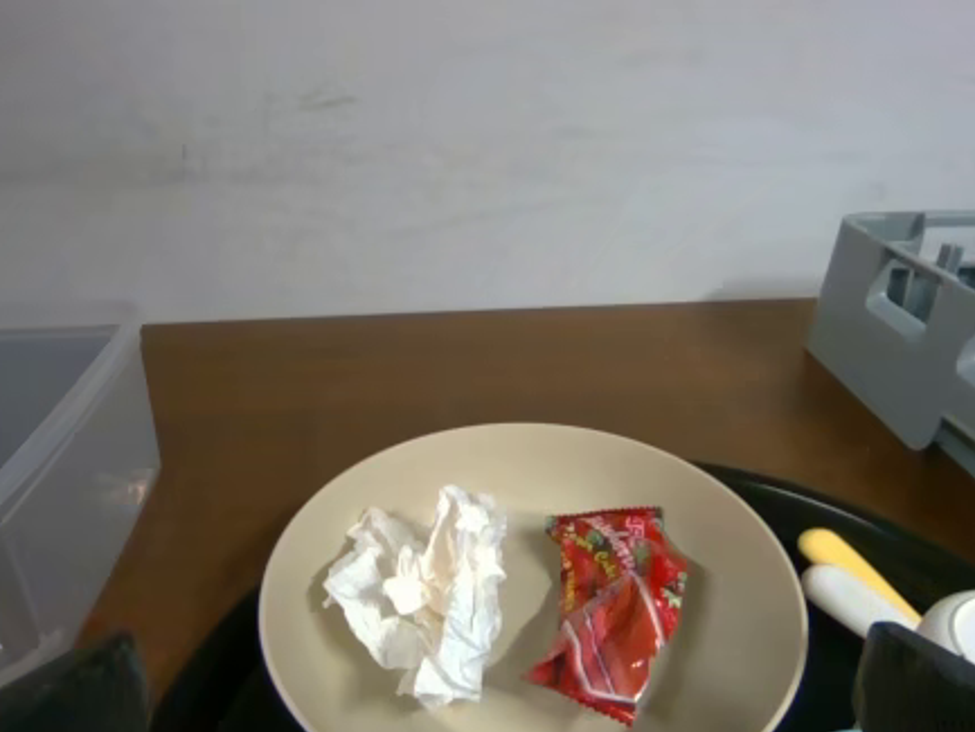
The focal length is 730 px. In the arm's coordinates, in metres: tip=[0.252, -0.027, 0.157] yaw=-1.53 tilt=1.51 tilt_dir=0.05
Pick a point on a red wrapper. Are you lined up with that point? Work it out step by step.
Red wrapper: pixel (624, 570)
Going straight down, the gripper lands: below the picture
Offset right in the picture ≈ 0.048 m
Offset up in the picture ≈ 0.161 m
Picture right, in the arm's axes = (cos(yaw), sin(yaw)) = (cos(-1.53), sin(-1.53)) = (0.041, -0.999)
Picture up, in the arm's axes = (-sin(yaw), cos(yaw)) = (0.999, 0.041)
Move = offset right · picture right + offset up · picture up = 0.048 · (0.041, -0.999) + 0.161 · (0.999, 0.041) = (0.163, -0.041) m
New position = tip + move = (0.252, -0.027) + (0.163, -0.041) = (0.415, -0.068) m
Distance to move = √(0.163² + (-0.041)²) = 0.168 m
Lined up (within 0.02 m)? 0.168 ≥ 0.02, so no
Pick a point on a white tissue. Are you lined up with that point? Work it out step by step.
White tissue: pixel (408, 586)
Going straight down, the gripper lands: below the picture
Offset right in the picture ≈ -0.039 m
Offset up in the picture ≈ 0.145 m
Picture right, in the arm's axes = (cos(yaw), sin(yaw)) = (cos(-1.53), sin(-1.53)) = (0.041, -0.999)
Picture up, in the arm's axes = (-sin(yaw), cos(yaw)) = (0.999, 0.041)
Move = offset right · picture right + offset up · picture up = -0.039 · (0.041, -0.999) + 0.145 · (0.999, 0.041) = (0.143, 0.045) m
New position = tip + move = (0.252, -0.027) + (0.143, 0.045) = (0.395, 0.018) m
Distance to move = √(0.143² + 0.045²) = 0.150 m
Lined up (within 0.02 m)? 0.150 ≥ 0.02, so no
